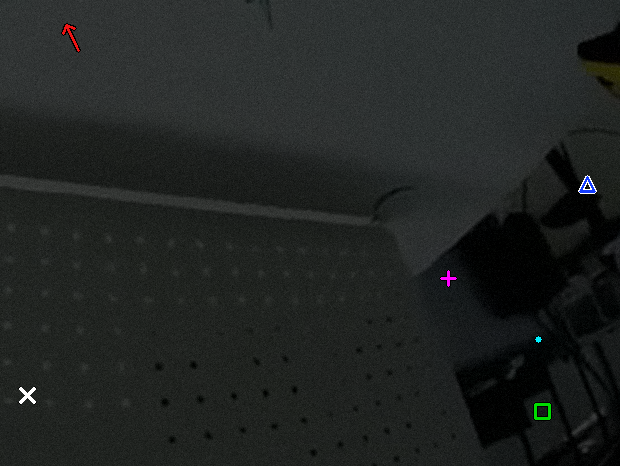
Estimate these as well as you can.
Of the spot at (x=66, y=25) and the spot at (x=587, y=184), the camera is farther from the spot at (x=587, y=184).
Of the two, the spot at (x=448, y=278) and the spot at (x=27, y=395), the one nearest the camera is the spot at (x=27, y=395).
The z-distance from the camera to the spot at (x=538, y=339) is 2.61 m.
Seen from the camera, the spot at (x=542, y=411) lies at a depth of 4.74 m.
